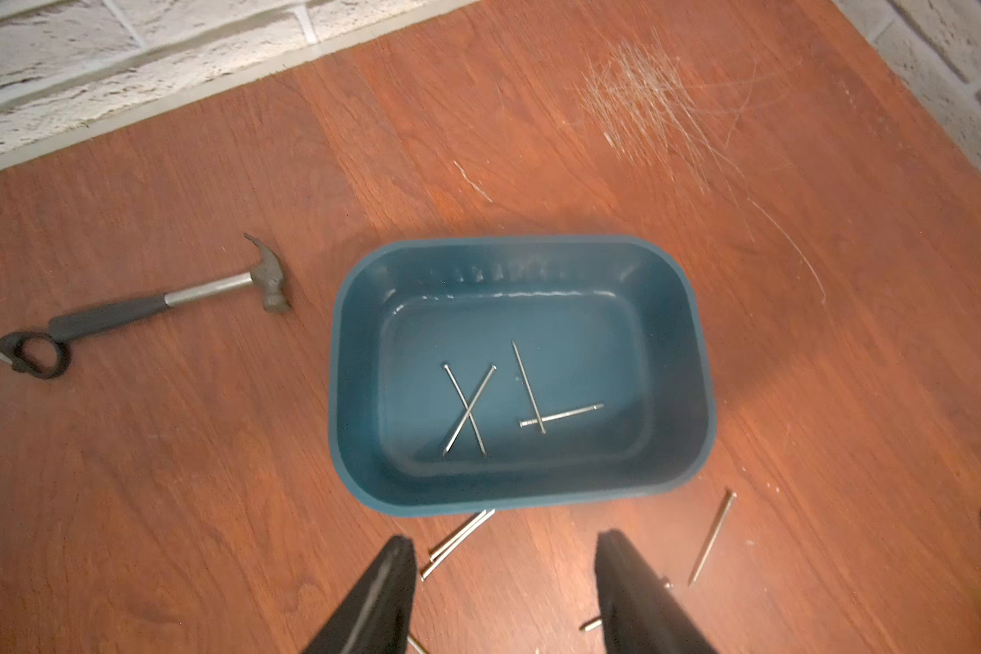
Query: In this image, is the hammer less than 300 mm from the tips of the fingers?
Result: nope
